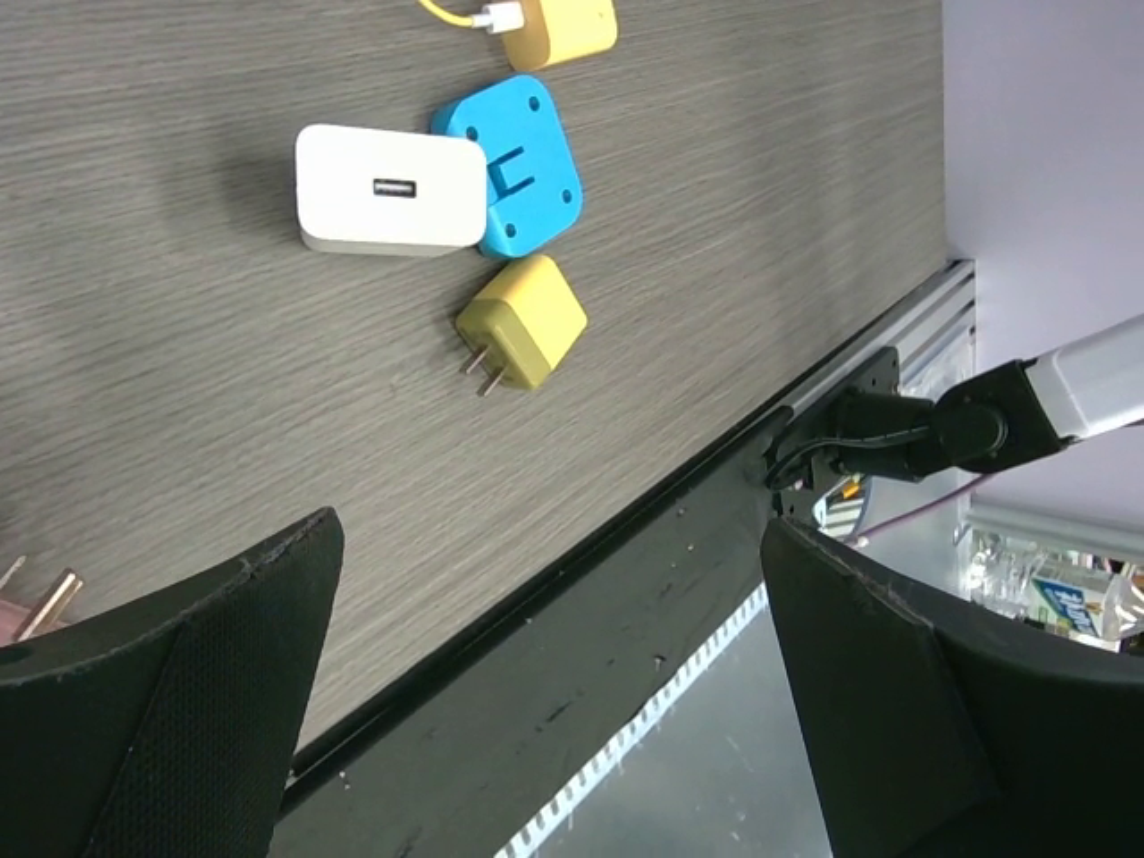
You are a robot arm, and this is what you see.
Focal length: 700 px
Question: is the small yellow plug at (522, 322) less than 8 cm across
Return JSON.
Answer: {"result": true}

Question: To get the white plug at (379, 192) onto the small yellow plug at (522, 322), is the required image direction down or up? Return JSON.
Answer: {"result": "down"}

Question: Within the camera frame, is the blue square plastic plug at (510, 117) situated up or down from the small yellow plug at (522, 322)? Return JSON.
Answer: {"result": "up"}

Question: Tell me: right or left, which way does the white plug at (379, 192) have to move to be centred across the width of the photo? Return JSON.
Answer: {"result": "right"}

